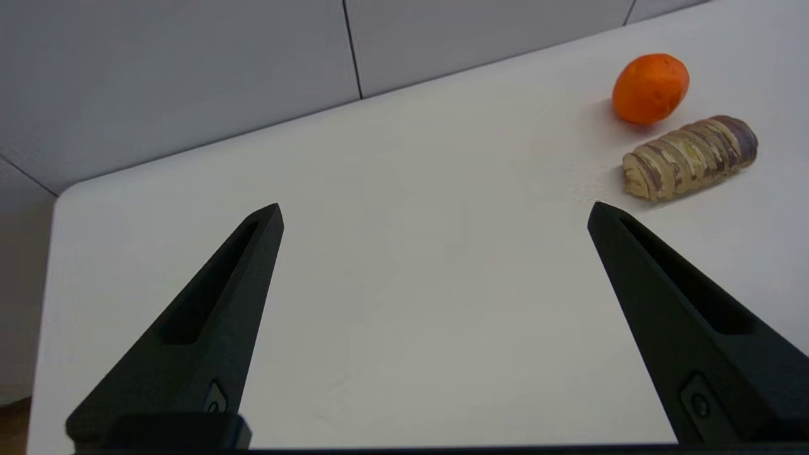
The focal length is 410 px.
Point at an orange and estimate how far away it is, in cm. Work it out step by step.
Position in the image: (650, 89)
Edges: (624, 69), (675, 108)
Size in pixels = sqrt((675 - 624)**2 + (108 - 69)**2) = 64 px
Real size ~ 7.1 cm
Distance = focal length * real size / size in pixels = 410 * 7.1 / 64 = 45.5 cm
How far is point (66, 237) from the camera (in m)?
0.461
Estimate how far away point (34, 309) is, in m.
0.662
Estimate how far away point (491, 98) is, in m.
0.535
